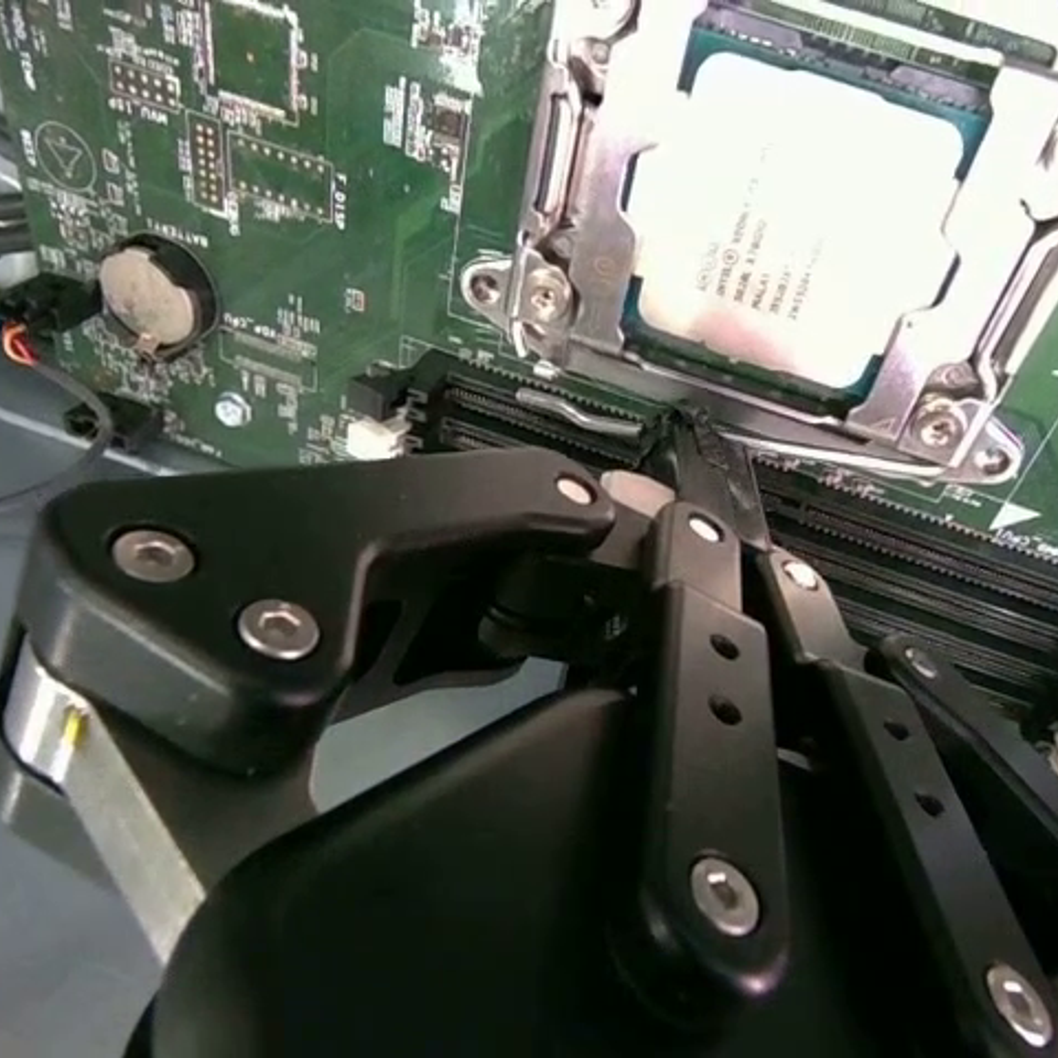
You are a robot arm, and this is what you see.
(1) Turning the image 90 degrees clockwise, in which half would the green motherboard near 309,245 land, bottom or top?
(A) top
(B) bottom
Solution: A
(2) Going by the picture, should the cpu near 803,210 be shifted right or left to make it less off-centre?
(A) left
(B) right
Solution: A
